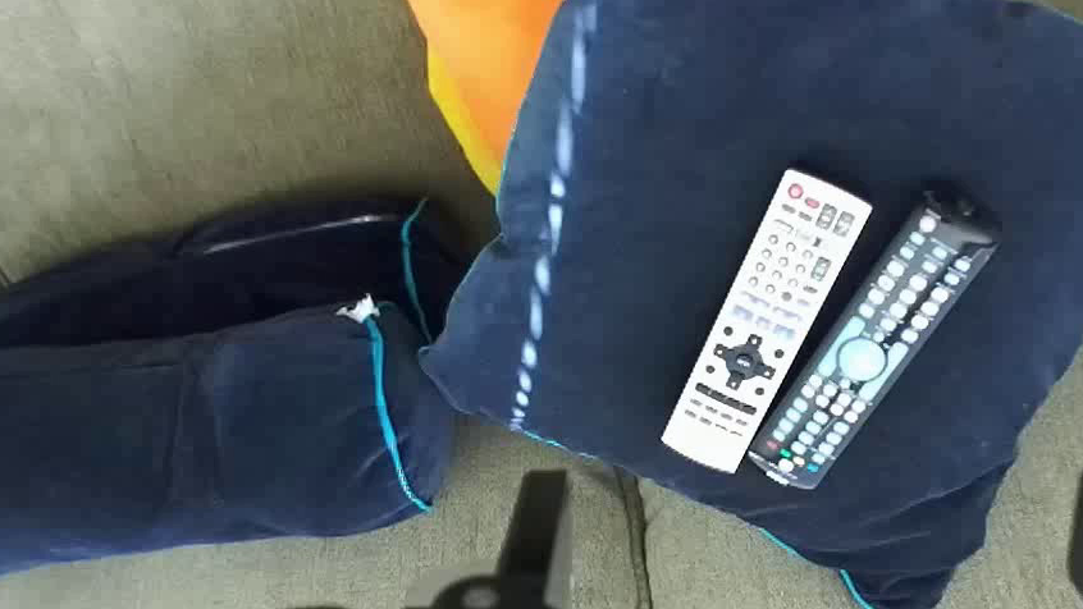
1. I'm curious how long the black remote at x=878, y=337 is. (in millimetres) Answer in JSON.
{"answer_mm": 199}
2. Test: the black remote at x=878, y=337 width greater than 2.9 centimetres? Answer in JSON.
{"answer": true}
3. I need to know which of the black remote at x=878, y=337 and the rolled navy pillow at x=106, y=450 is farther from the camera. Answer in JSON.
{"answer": "rolled navy pillow"}
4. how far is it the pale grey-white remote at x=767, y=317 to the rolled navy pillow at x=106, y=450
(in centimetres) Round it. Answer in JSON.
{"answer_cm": 47}
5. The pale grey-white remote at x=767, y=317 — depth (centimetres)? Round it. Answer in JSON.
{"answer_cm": 54}
